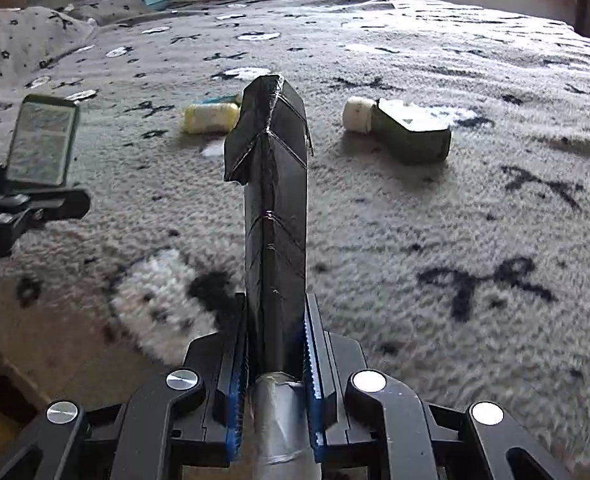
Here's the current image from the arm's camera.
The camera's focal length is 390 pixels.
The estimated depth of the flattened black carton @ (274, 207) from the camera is 0.104 metres.
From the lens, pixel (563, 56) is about 0.569 metres away.
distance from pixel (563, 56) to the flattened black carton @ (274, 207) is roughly 0.787 metres
